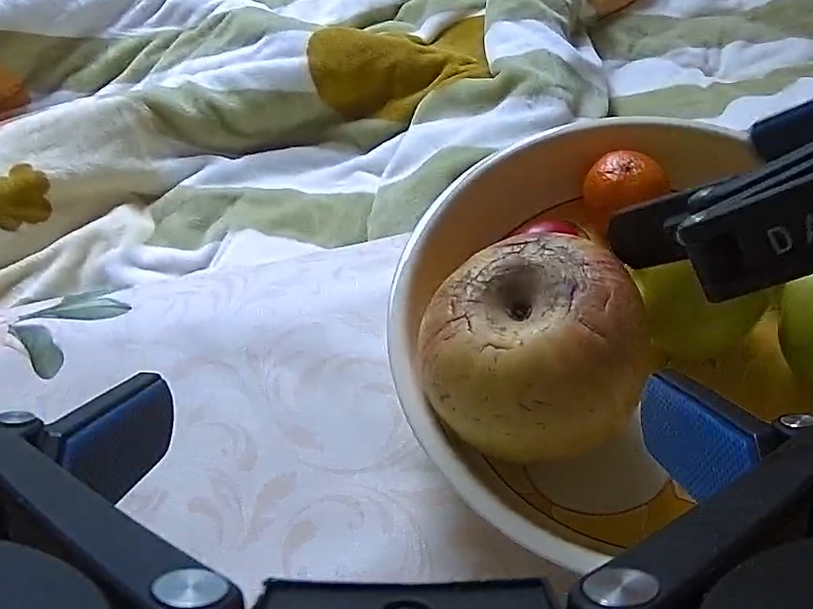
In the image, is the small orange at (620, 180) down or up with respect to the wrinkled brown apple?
Up
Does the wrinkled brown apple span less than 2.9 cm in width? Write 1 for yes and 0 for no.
0
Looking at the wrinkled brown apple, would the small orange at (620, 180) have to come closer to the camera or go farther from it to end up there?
Closer
